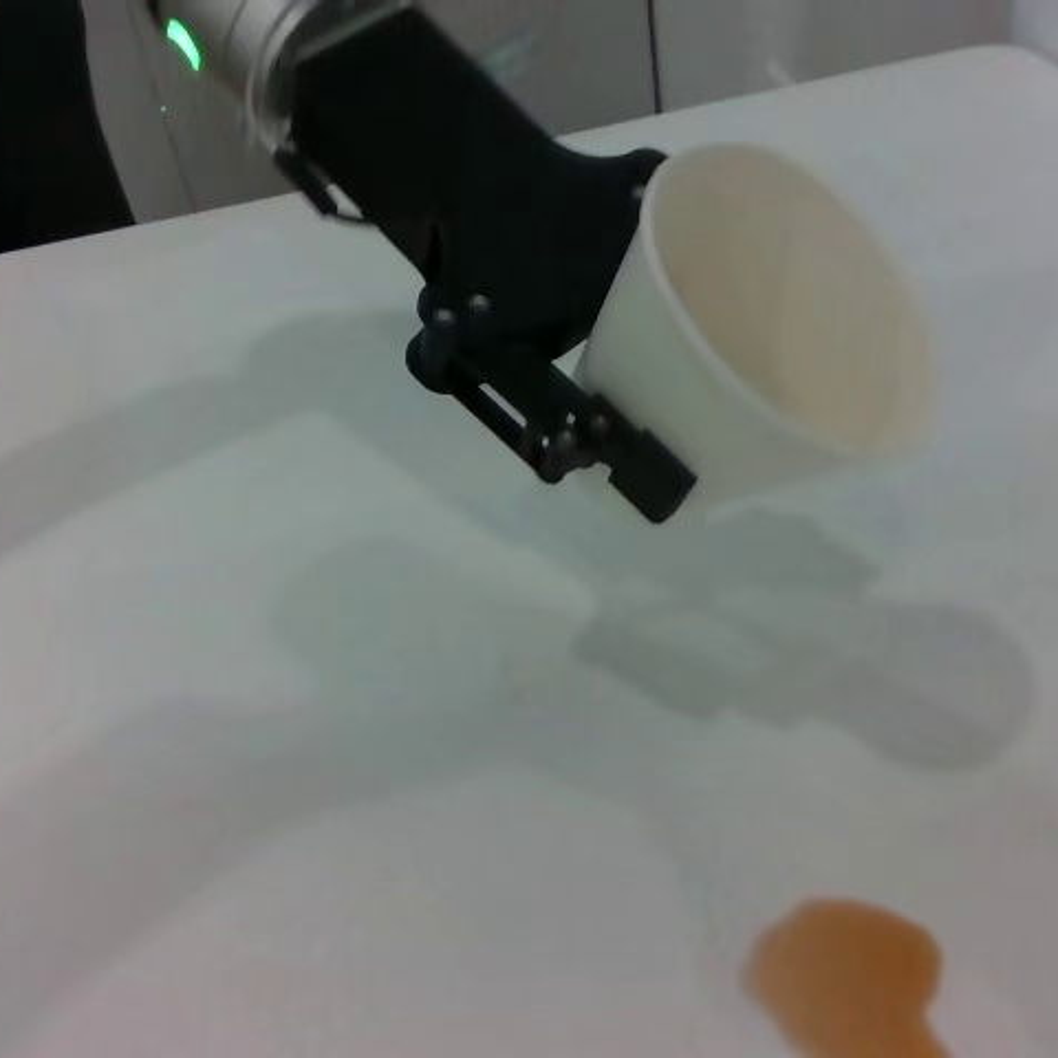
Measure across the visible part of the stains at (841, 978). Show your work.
Actual size: about 4.7 cm
Endpoints: (743, 978), (940, 978)
Size in the image = 940 - 743 = 197 px
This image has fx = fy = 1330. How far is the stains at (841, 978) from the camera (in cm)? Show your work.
Distance from the camera = focal length * actual size / size in the image = 1330 * 4.7 / 197 = 31.7 cm
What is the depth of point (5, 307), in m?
0.66
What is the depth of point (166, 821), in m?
0.39
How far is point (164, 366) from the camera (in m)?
0.60
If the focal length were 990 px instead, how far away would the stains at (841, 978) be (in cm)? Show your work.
Distance from the camera = focal length * actual size / size in the image = 990 * 4.7 / 197 = 23.6 cm
